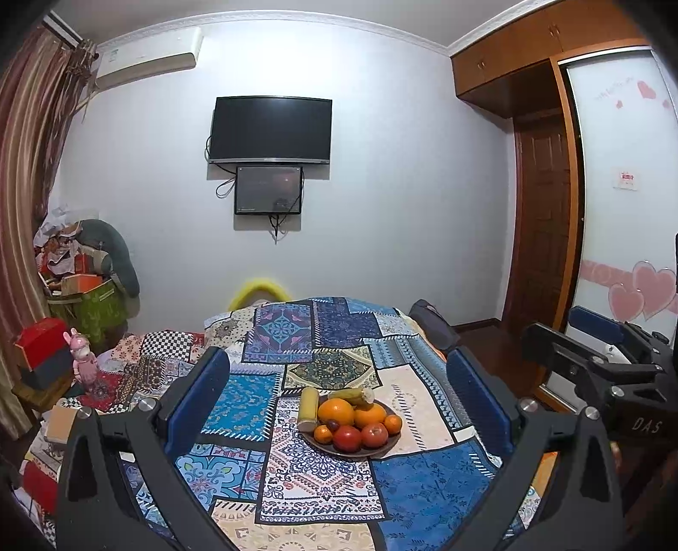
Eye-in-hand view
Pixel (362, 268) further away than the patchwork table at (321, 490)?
yep
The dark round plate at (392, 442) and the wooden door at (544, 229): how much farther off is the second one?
1.28 meters
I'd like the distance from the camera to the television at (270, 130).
1.35 meters
